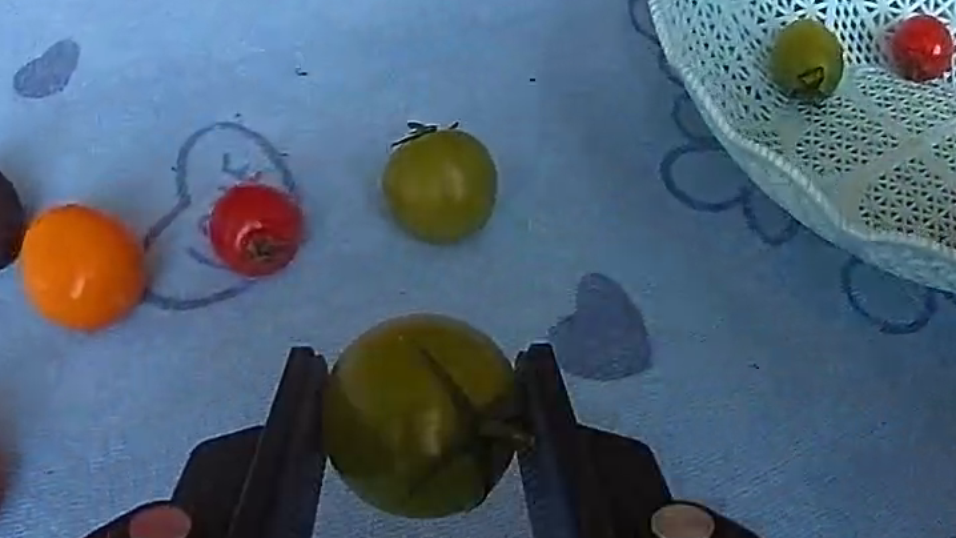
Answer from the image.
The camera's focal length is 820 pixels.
> After turning the printed photo 180 degrees, which side of the larger green tomato at 421,414 is the orange at 81,267 on, right or left?
right
> With only the camera's flash lighting them and equally reflective surfaces, which should I tell someone will look dimmer, the larger green tomato at 421,414 or the red tomato at 253,228?
the red tomato
> If a radar at the camera scanned the scene, which of the orange at 81,267 or the larger green tomato at 421,414 would give the shorter echo delay?
the larger green tomato
> Cutting the photo along a vertical line between the orange at 81,267 and the red tomato at 253,228, which half, left or right, would the red tomato at 253,228 end up in?
right
> Would pulling the red tomato at 253,228 to the left bring it closer to the centre of the photo?
no
